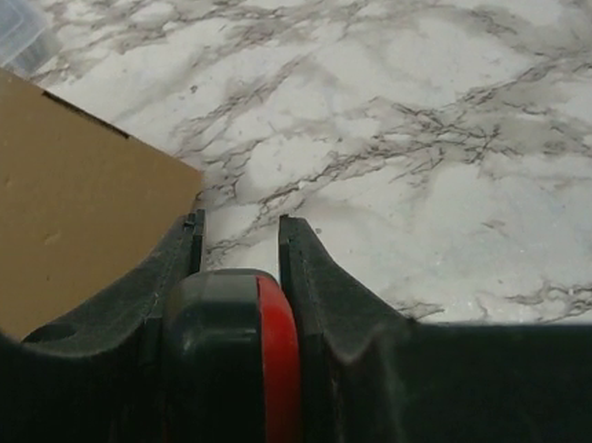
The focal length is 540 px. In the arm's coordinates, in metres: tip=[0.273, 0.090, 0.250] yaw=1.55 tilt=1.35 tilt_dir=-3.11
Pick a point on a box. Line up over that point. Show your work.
Box: pixel (26, 201)
Where the gripper would land: (351, 350)
Error right in the image: about -0.160 m
Error up in the image: about 0.069 m
Image right, in the arm's axes = (cos(yaw), sin(yaw)) = (cos(1.55), sin(1.55)) = (0.021, 1.000)
Image up, in the arm's axes = (-sin(yaw), cos(yaw)) = (-1.000, 0.021)
Move = error right * image right + error up * image up = -0.160 * (0.021, 1.000) + 0.069 * (-1.000, 0.021) = (-0.072, -0.159) m
Goal = tip + move = (0.273, 0.090) + (-0.072, -0.159) = (0.201, -0.069) m
Length of the move = sqrt((-0.072)^2 + (-0.159)^2) = 0.175 m
Lined up before moving (within 0.02 m)? 0.175 >= 0.02, so no
